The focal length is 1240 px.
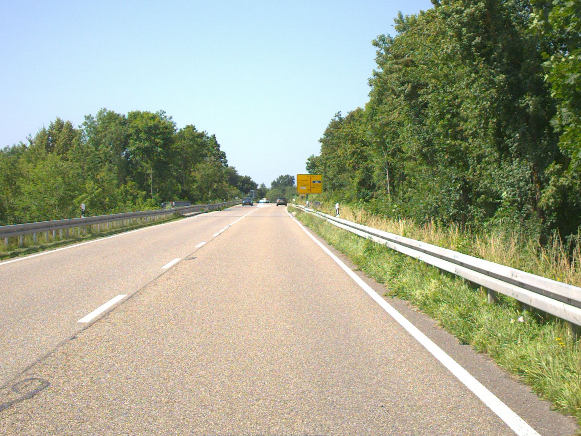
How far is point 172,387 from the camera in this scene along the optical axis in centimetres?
998

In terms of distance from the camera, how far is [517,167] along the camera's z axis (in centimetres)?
3134

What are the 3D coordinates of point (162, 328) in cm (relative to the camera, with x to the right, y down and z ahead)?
(-149, 127, 1441)

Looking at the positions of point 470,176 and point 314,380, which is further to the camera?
point 470,176

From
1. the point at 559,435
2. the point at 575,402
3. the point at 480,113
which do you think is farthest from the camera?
the point at 480,113

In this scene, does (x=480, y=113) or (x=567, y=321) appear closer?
(x=567, y=321)

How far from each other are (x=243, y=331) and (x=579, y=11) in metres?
10.4

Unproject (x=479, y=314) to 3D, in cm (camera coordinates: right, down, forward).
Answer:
(195, 99, 1286)

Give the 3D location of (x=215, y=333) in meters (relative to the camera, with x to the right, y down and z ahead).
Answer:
(-0.84, 1.28, 13.87)

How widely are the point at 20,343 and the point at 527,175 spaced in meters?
19.9

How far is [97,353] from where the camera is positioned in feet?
39.8

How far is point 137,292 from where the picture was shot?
19432 mm

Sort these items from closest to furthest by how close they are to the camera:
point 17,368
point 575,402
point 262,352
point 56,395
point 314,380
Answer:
point 575,402, point 56,395, point 314,380, point 17,368, point 262,352

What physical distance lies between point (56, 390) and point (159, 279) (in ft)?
41.6

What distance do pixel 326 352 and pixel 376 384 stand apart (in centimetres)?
204

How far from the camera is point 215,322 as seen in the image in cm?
1504

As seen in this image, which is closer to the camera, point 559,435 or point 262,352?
point 559,435

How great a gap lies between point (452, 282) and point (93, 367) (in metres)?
7.79

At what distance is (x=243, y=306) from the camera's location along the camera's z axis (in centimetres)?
1726

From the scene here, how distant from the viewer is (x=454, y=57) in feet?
124

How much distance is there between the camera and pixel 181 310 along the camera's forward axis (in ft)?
54.4

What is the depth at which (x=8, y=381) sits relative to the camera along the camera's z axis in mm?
10244

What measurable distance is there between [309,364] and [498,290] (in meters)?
4.22
